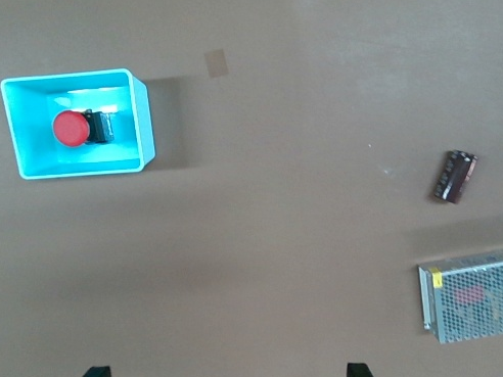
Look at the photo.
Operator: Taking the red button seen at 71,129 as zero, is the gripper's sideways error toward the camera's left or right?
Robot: Right.
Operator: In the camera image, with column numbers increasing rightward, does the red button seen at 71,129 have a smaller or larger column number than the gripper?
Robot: Smaller.
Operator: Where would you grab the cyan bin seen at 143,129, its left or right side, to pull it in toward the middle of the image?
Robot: Right.
